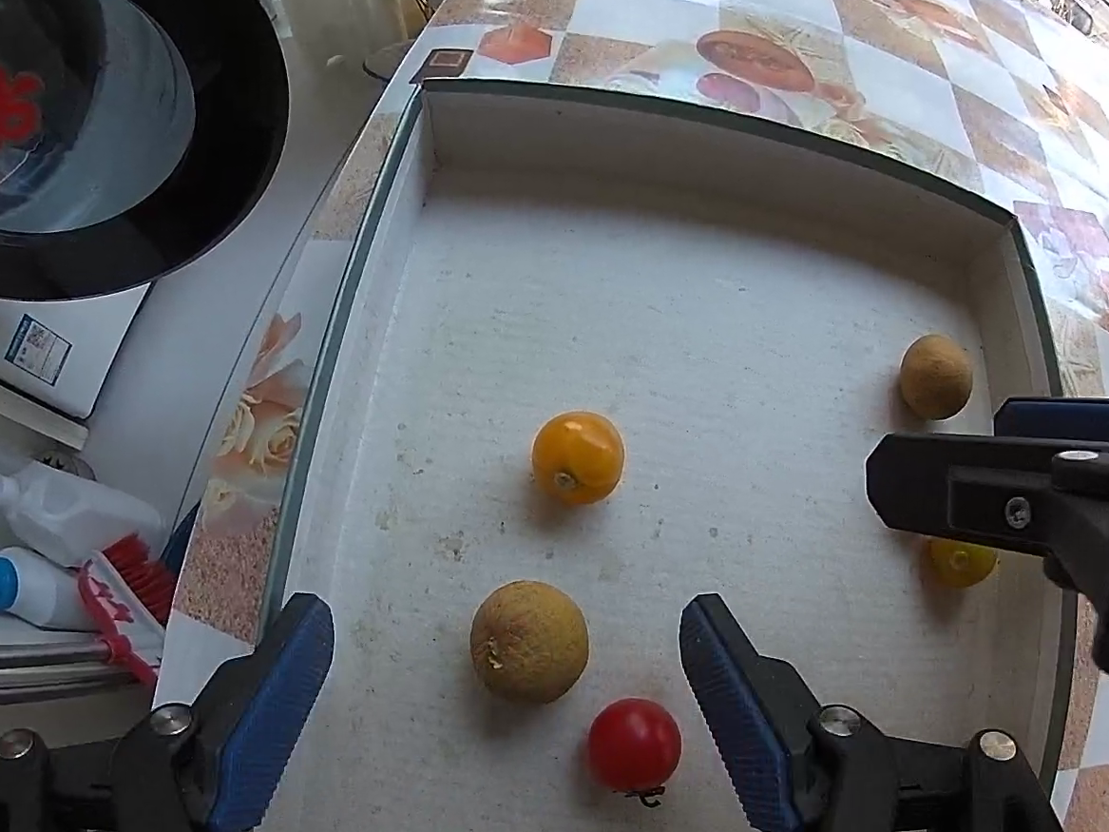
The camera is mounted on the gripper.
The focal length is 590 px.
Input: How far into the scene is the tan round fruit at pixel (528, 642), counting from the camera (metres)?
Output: 0.12
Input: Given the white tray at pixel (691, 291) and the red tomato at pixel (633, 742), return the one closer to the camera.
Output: red tomato
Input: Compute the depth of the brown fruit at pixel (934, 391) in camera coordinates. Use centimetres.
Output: 13
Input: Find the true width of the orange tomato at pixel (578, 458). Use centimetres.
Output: 2
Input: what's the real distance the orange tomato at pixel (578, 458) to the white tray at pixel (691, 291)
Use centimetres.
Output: 7
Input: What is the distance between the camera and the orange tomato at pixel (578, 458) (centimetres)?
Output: 13
